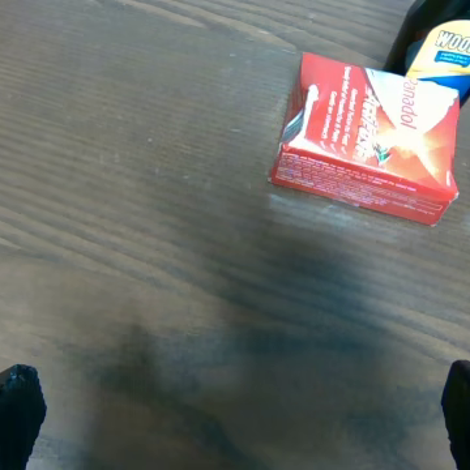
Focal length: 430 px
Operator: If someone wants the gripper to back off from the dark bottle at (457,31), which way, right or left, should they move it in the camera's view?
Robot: left
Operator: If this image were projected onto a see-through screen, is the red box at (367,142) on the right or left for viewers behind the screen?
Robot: left
